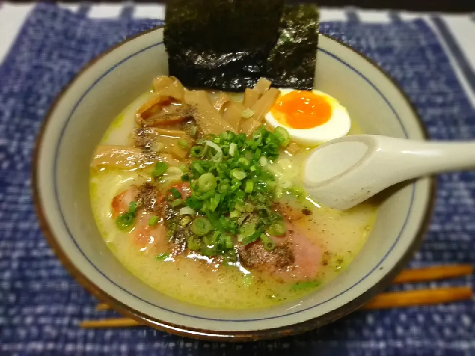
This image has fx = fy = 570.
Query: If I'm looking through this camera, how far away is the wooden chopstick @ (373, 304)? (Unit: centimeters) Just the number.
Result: 30.0
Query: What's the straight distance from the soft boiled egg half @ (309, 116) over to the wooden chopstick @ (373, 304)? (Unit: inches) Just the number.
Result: 4.5
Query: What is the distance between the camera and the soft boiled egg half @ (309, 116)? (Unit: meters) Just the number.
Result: 0.340
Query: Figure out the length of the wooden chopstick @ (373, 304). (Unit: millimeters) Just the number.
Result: 207
